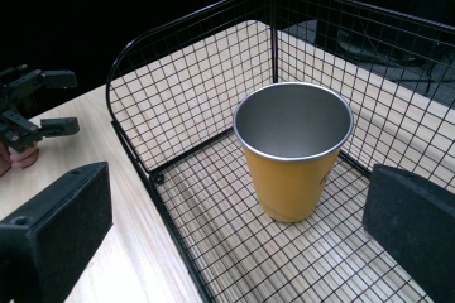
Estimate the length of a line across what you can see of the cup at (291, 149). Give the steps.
Physical size: about 7.8 cm
Edge pixels: (234, 122), (331, 168)
Size in pixels = sqrt((331 - 234)^2 + (168 - 122)^2) = 107 px
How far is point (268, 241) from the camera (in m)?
0.26
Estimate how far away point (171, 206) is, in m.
0.31
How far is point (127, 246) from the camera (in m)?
0.29
